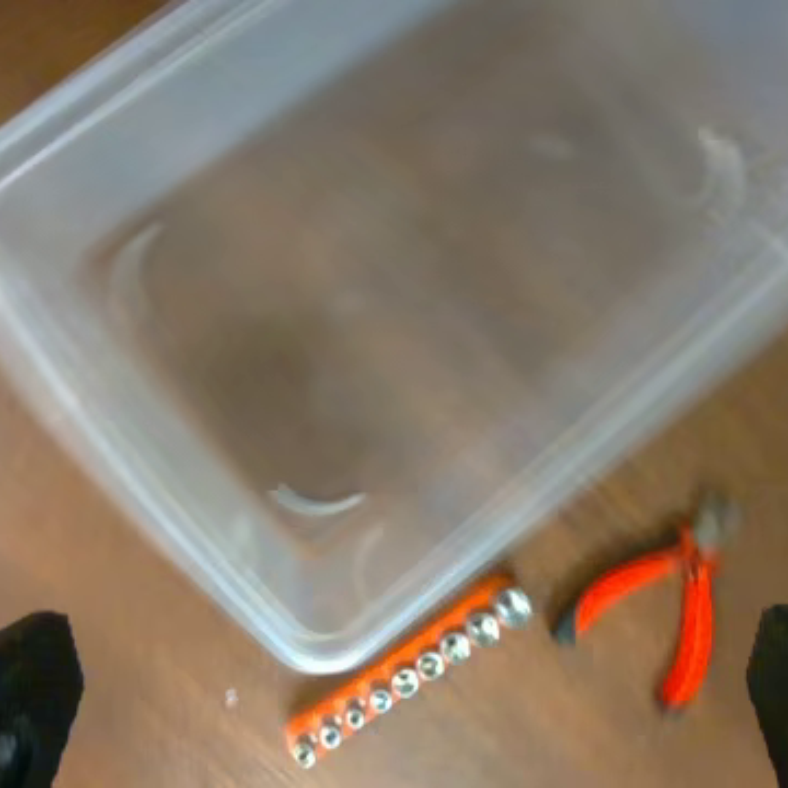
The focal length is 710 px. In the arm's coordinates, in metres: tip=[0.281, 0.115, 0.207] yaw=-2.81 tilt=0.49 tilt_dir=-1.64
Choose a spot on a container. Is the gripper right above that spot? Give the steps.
Container: pixel (362, 255)
Spot straight below the gripper: (315, 466)
Offset right in the image ≈ 0.020 m
Offset up in the image ≈ 0.094 m
Image right, in the arm's axes = (cos(yaw), sin(yaw)) = (cos(-2.81), sin(-2.81)) = (-0.946, -0.326)
Image up, in the arm's axes = (-sin(yaw), cos(yaw)) = (0.326, -0.946)
Move = offset right × image right + offset up × image up = 0.020 × (-0.946, -0.326) + 0.094 × (0.326, -0.946) = (0.012, -0.095) m
New position = tip + move = (0.281, 0.115) + (0.012, -0.095) = (0.293, 0.020) m
Length of the move = √(0.012² + (-0.095)²) = 0.096 m
Lined up (within 0.02 m)? 0.096 ≥ 0.02, so no
